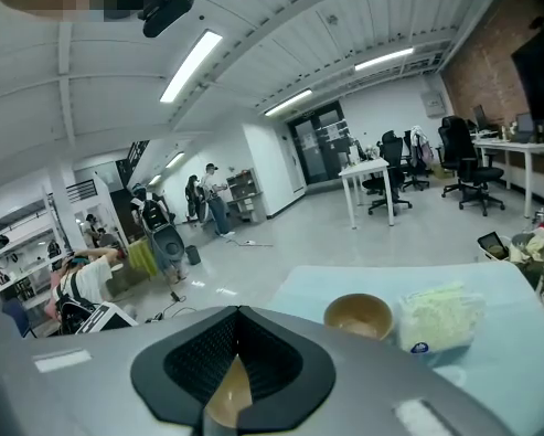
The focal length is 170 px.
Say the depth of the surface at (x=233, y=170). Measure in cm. 405.4
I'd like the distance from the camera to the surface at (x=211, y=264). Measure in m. 2.371
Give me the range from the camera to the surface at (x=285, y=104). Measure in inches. 131.0
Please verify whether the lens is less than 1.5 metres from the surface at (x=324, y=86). No.
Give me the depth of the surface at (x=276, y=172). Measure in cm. 435.8
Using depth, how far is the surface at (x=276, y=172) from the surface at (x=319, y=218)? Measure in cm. 191.7
